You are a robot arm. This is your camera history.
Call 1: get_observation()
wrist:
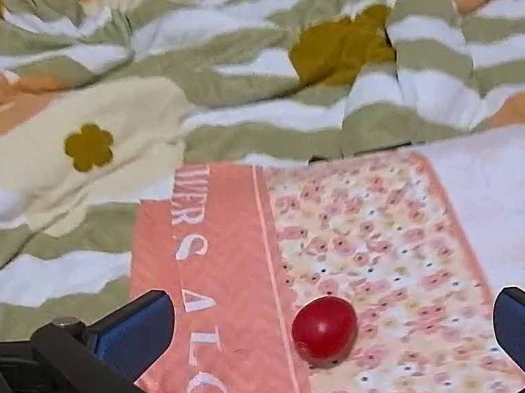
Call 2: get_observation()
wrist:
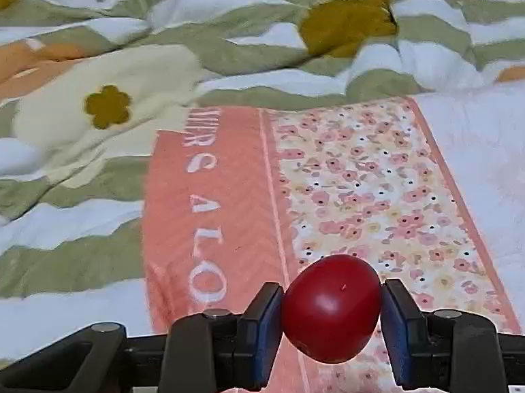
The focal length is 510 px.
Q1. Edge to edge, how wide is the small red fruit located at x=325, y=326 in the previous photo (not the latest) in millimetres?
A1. 36 millimeters.

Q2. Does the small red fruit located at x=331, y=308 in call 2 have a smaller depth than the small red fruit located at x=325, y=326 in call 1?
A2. Yes.

